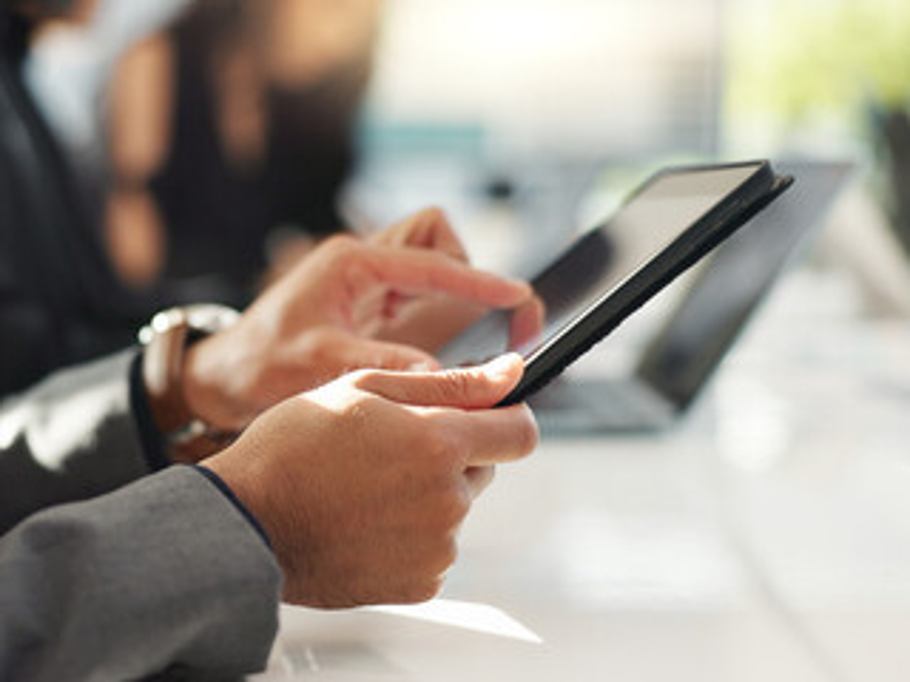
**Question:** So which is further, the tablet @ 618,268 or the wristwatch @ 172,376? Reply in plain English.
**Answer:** Depth comparison of the tablet @ 618,268 and the wristwatch @ 172,376: the farther is the wristwatch.

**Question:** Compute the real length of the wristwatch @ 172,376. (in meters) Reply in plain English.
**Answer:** The actual length of the wristwatch @ 172,376 is close to 0.081 meters.

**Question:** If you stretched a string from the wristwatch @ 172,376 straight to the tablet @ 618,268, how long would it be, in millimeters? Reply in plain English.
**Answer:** The Euclidean distance from the wristwatch @ 172,376 to the tablet @ 618,268 measures 295 millimeters.

